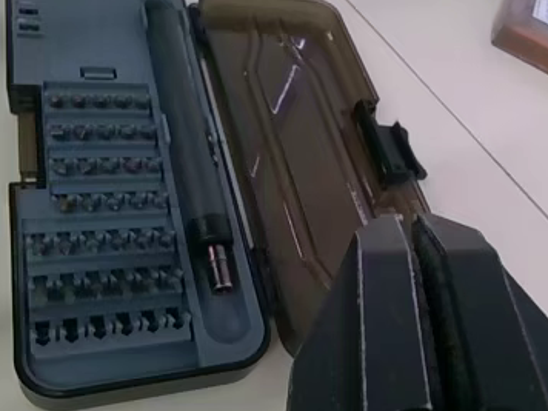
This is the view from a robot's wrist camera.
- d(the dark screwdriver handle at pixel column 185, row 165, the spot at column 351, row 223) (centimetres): 7.8
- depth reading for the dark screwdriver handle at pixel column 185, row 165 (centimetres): 23.9
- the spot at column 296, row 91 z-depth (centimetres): 31.0
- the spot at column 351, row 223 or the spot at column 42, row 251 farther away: spot at column 351, row 223
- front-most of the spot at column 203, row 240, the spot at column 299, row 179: spot at column 203, row 240
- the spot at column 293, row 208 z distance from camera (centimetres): 26.4
